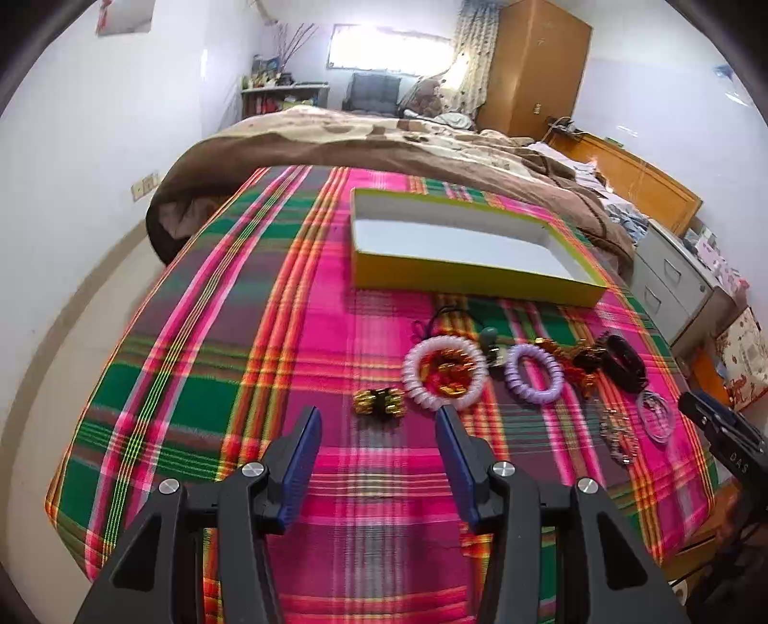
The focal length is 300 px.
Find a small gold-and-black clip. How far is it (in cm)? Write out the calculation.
Position in the image: (378, 402)
Edge pixels: (353, 406), (403, 403)
Size in pixels = √((403 - 353)² + (406 - 403)²) = 50 px
Actual size ≈ 2.8 cm
Depth = focal length · actual size / size in pixels = 300 · 2.8 / 50 = 16.8 cm
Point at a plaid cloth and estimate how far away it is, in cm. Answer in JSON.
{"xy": [216, 336], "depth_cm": 18.1}
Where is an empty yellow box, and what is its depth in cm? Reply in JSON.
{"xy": [473, 281], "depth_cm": 23.6}
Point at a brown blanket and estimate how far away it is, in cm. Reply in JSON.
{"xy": [384, 143], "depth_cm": 81.3}
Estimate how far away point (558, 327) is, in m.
0.24
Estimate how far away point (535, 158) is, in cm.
115.0
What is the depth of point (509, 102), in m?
1.62
